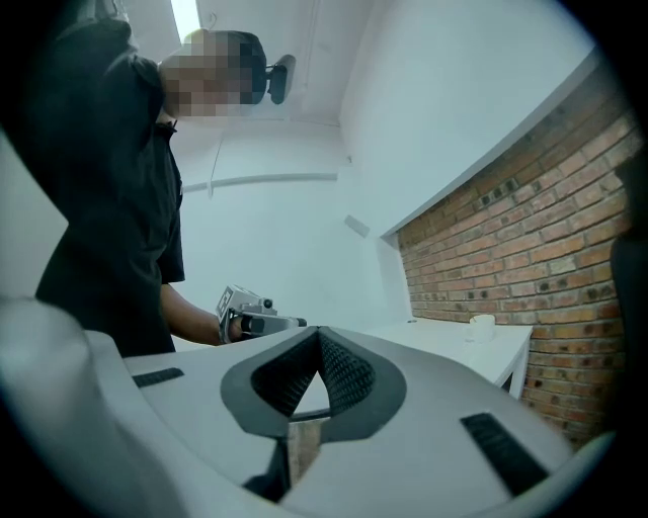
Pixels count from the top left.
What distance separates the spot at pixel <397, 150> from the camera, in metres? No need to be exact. Approximately 0.79 m
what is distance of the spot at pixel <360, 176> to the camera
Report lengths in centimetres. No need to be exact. Approximately 133 cm
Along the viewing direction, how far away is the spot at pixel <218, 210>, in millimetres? Approximately 1198 mm
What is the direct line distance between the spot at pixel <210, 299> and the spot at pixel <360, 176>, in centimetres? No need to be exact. Approximately 169 cm
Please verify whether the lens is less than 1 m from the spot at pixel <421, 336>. Yes
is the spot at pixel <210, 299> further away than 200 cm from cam No
